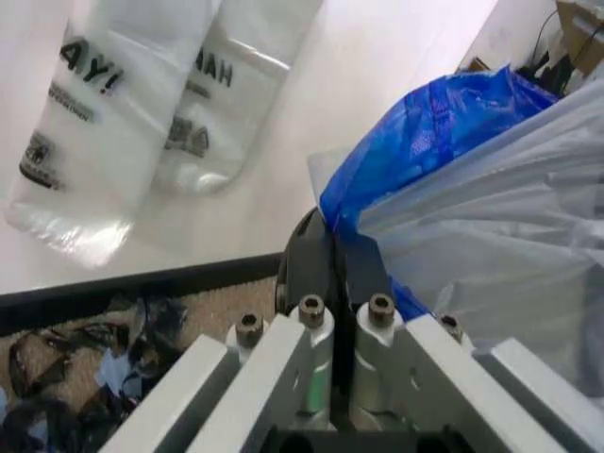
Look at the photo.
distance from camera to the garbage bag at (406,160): 5.1 inches
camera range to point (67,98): 7.8 inches
